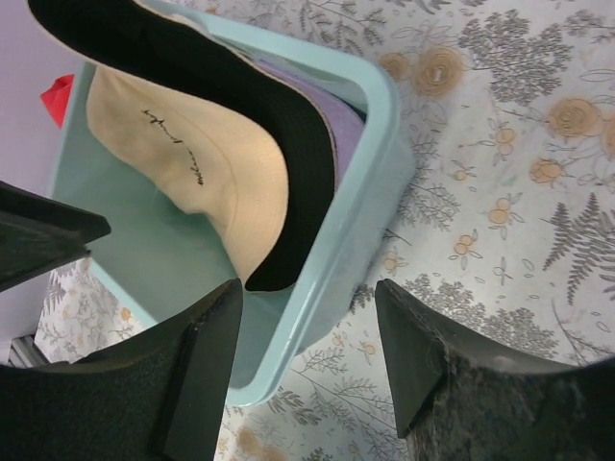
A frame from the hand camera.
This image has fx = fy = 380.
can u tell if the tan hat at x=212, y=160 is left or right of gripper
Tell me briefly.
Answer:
Confirmed: left.
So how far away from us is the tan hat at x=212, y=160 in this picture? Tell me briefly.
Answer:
Somewhere near 0.355 m.
